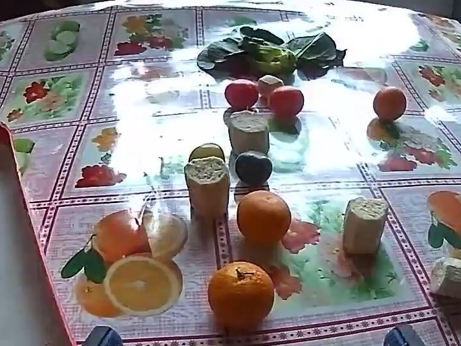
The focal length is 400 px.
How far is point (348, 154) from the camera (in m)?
0.29
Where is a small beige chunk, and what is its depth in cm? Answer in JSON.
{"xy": [366, 215], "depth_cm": 21.1}
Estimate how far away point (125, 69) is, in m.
0.41
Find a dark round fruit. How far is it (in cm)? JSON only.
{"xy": [251, 165], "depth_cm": 25.6}
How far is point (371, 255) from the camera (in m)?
0.22
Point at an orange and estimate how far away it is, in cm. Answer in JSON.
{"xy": [240, 291], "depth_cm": 17.9}
